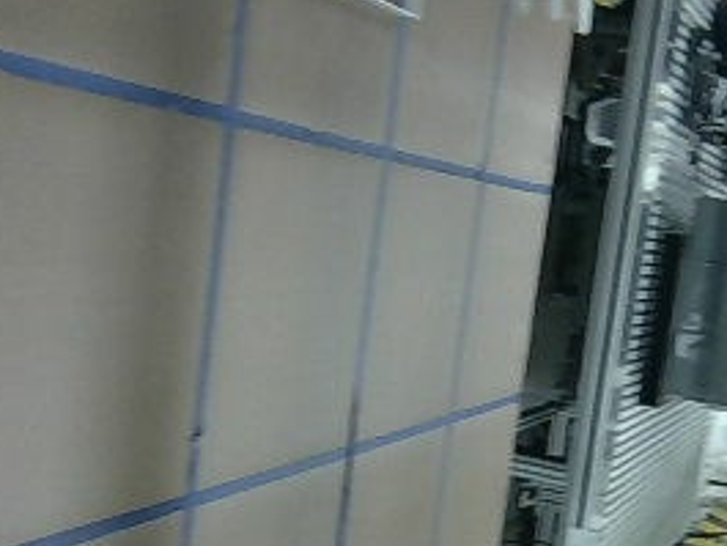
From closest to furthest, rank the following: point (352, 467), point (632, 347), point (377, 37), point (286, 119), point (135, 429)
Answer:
point (135, 429) < point (286, 119) < point (377, 37) < point (352, 467) < point (632, 347)

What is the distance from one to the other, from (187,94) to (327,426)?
33.4cm

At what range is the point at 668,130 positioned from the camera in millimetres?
2030

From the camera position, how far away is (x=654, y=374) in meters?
2.163

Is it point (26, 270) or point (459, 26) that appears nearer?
point (26, 270)

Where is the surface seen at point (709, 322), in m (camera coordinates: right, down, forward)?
(0.587, 0.082, 2.126)

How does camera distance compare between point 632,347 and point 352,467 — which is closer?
point 352,467

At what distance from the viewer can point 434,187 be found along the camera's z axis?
3.651 ft

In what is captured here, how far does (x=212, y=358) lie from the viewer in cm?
80.8

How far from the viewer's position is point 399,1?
982mm

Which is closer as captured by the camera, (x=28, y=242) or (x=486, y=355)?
(x=28, y=242)

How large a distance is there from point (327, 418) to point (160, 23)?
14.79 inches

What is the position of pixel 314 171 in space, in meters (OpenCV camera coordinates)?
(-0.033, -0.070, 0.896)

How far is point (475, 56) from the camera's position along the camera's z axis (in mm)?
1149

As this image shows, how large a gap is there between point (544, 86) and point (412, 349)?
1.259ft

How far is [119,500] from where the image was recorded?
733 millimetres

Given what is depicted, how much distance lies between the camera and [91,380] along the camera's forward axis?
69.5 cm

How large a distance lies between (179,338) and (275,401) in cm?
14.7

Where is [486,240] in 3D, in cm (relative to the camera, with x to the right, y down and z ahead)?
(12.2, -3.2, 125.7)

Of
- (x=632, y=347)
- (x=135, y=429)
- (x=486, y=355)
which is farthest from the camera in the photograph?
(x=632, y=347)

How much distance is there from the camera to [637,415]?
2147 mm

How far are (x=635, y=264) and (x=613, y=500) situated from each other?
39.4 centimetres

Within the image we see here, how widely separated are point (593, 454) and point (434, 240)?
957 millimetres
